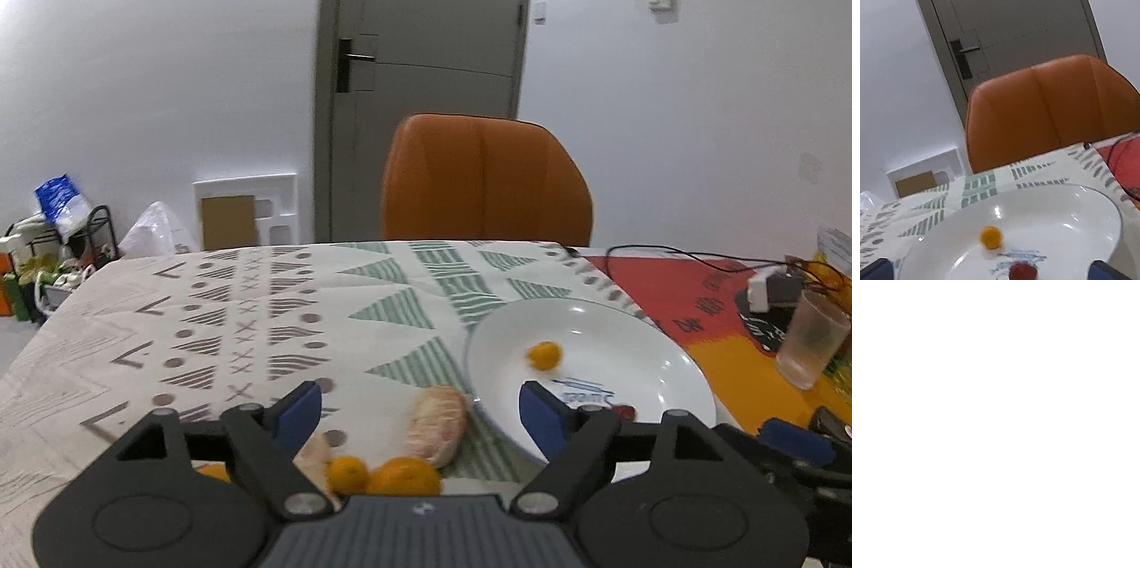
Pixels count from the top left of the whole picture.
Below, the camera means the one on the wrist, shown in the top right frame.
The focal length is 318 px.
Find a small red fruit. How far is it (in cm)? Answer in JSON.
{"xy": [1023, 275], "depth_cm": 24.9}
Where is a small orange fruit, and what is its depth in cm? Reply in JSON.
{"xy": [991, 236], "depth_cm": 31.9}
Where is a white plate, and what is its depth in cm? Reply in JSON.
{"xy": [1081, 203], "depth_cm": 30.7}
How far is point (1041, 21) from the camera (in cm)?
154.0
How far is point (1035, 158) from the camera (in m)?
0.57
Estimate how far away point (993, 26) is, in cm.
155.7
